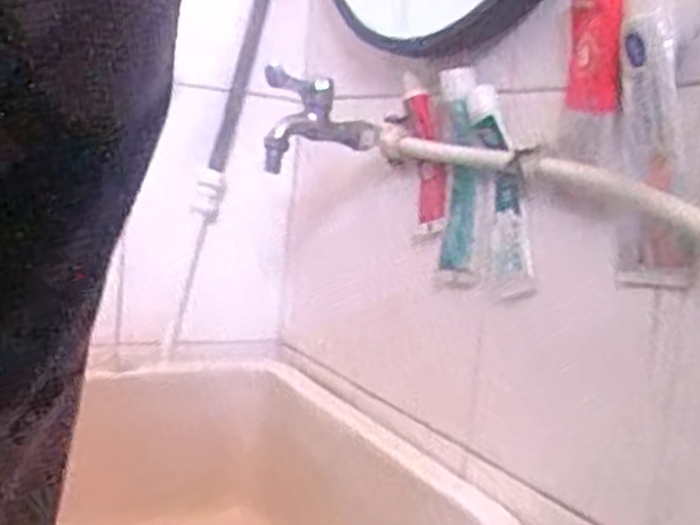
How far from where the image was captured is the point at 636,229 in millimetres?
532

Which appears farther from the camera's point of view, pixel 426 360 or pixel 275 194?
pixel 275 194

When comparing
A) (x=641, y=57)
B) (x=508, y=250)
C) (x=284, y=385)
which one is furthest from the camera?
(x=284, y=385)

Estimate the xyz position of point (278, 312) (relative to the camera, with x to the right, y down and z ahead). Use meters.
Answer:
(-0.085, 0.059, 0.995)

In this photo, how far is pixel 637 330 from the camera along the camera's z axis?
542 millimetres

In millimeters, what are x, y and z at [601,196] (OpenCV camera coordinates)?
(170, -45, 562)

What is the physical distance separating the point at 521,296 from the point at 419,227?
0.511 ft

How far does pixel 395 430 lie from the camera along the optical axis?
791mm

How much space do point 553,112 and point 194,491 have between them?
724mm

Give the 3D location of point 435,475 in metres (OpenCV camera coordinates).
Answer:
(0.076, 0.188, 0.739)

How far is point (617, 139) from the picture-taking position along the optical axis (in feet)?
1.783

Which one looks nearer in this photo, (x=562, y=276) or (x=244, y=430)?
(x=562, y=276)

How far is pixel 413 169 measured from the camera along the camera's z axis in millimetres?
783

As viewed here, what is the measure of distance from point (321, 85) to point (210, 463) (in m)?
0.554

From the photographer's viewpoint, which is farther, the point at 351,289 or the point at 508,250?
the point at 351,289

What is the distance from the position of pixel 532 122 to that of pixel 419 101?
15.8 cm

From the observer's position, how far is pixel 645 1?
1.716 feet

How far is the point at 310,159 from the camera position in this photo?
0.966 meters

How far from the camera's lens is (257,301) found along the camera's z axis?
1008 millimetres

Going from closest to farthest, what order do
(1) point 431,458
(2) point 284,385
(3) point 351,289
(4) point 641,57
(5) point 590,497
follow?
(4) point 641,57 → (5) point 590,497 → (1) point 431,458 → (3) point 351,289 → (2) point 284,385

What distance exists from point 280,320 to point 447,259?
32.5cm

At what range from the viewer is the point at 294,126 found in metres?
0.763

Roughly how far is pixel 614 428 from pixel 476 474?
159mm
